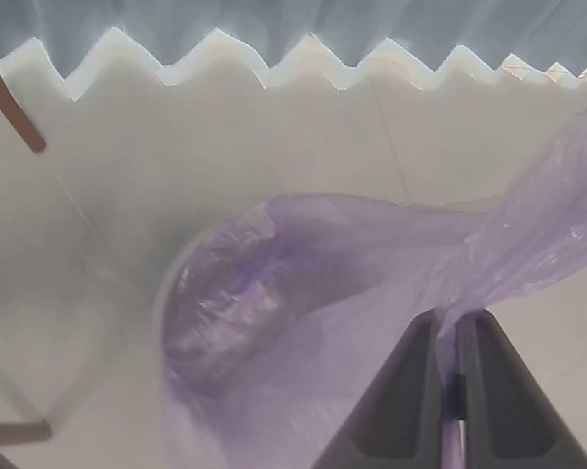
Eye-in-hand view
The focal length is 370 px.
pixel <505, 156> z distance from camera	73.3cm
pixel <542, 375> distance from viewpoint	61.0cm
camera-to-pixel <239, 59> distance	69.8cm
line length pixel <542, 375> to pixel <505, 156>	47.9cm
